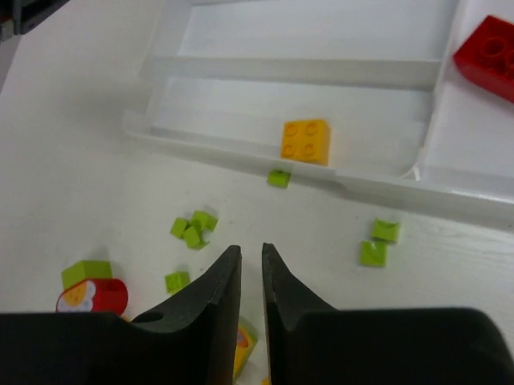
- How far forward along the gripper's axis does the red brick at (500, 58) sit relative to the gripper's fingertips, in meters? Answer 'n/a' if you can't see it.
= 0.115
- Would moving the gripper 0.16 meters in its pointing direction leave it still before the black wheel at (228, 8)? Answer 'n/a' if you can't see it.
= n/a
